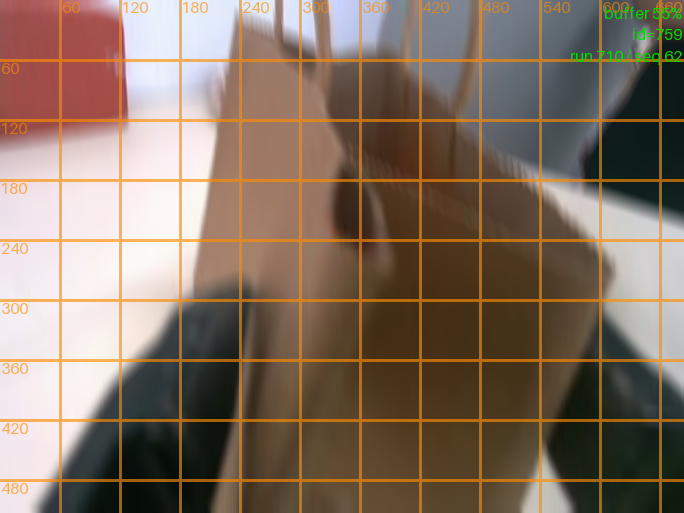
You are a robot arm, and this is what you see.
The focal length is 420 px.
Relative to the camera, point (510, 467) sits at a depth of 0.074 m.
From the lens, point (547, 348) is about 0.062 m away.
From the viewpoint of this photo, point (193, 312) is 0.075 m away.
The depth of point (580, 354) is 0.062 m.
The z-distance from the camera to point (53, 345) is 0.246 m.
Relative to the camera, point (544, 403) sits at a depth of 0.064 m.
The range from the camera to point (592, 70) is 0.916 m.
